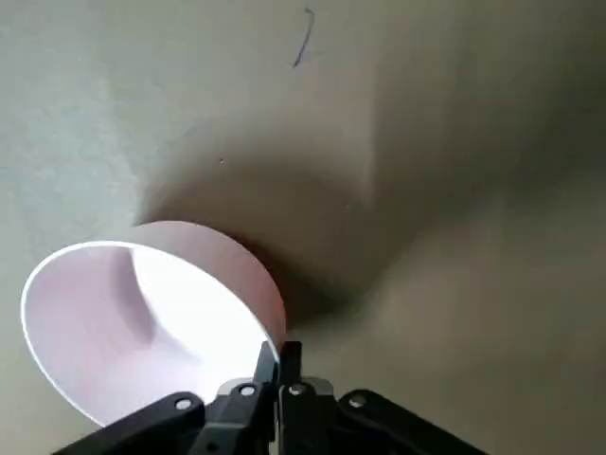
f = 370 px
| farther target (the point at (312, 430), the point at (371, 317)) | the point at (371, 317) |
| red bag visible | no |
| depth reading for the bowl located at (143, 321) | 199mm |
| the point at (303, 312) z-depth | 205mm |
